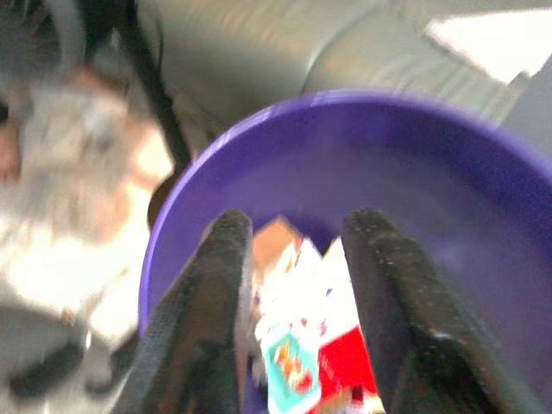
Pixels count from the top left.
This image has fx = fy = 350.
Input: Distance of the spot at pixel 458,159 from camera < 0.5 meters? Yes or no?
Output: Yes
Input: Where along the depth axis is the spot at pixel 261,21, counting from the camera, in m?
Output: Depth: 0.567 meters.
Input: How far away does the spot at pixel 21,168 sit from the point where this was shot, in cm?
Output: Estimated at 89.8 centimeters.
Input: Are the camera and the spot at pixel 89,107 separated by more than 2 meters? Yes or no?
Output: No
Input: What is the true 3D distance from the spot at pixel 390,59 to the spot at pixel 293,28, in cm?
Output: Around 16.0 centimeters.
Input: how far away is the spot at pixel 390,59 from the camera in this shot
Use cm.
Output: Depth: 49.5 centimeters.
